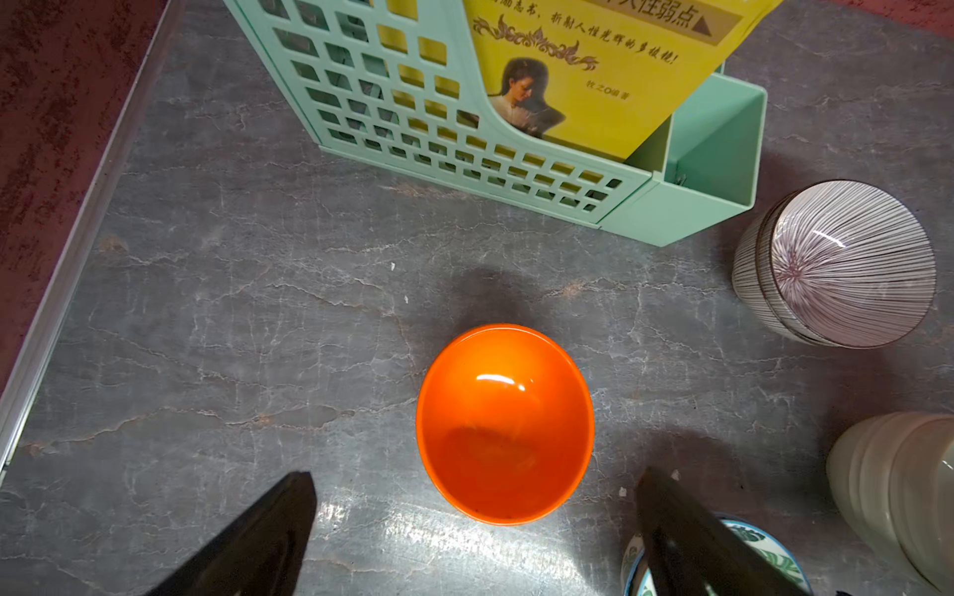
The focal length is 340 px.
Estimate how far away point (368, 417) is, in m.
0.268
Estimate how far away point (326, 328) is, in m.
0.274
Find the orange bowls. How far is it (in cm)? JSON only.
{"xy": [503, 428], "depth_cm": 24.9}
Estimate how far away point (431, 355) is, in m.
0.278
